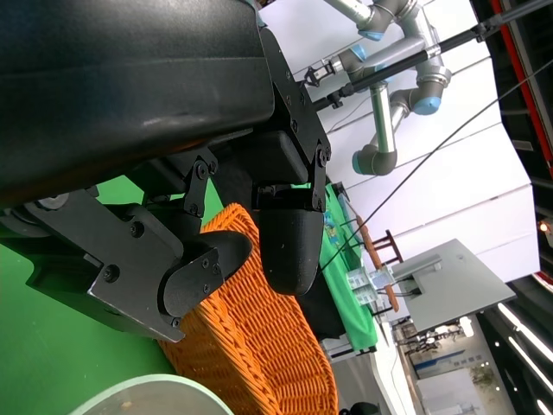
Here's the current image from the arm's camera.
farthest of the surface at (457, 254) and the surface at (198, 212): the surface at (457, 254)
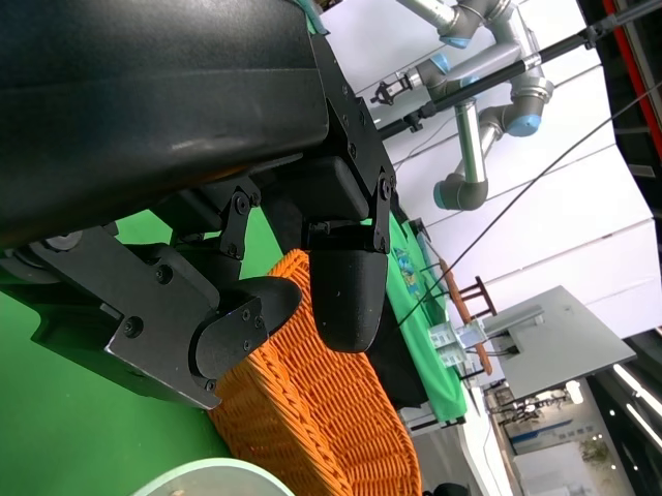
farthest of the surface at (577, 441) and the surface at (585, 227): the surface at (577, 441)
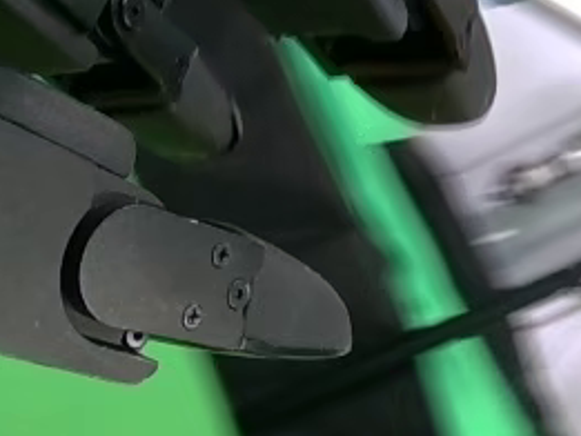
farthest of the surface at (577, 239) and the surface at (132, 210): the surface at (577, 239)
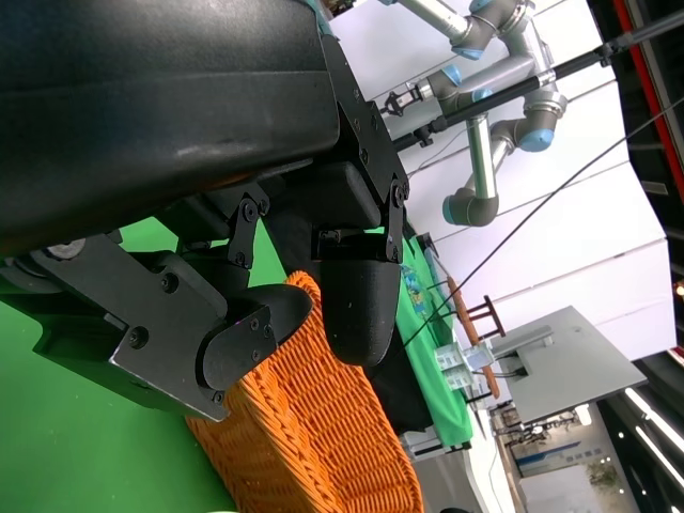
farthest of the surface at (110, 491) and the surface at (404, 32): the surface at (404, 32)
